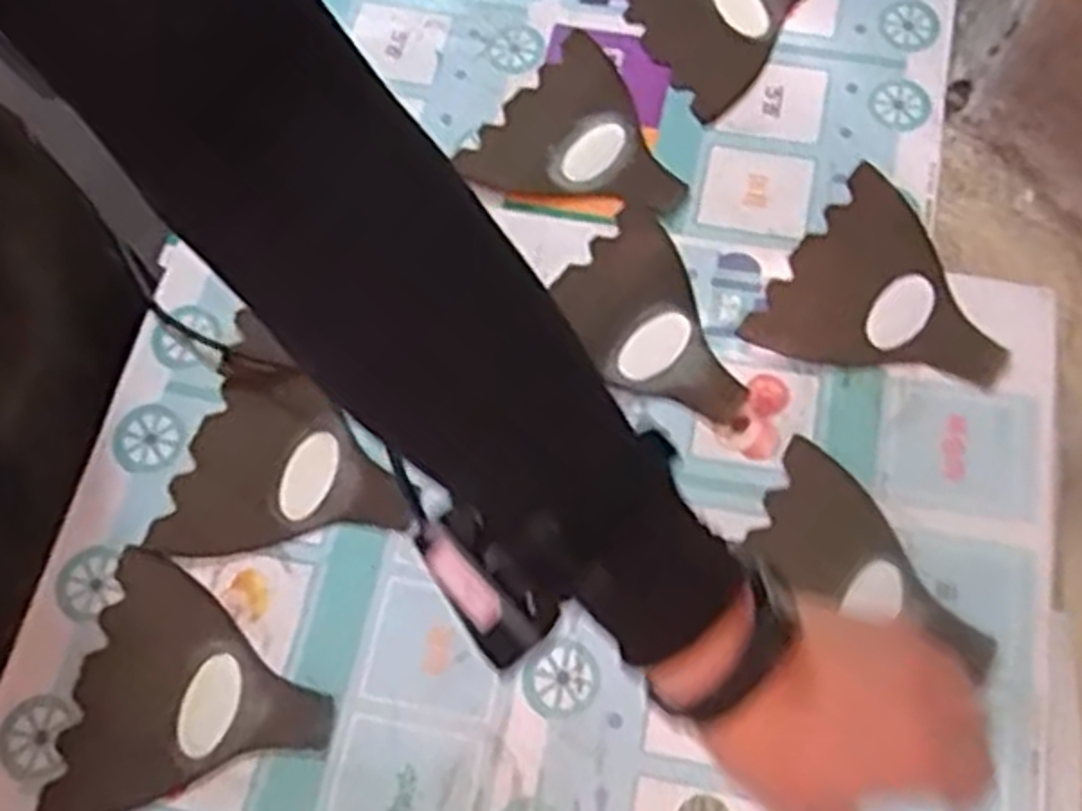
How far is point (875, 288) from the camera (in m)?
0.62
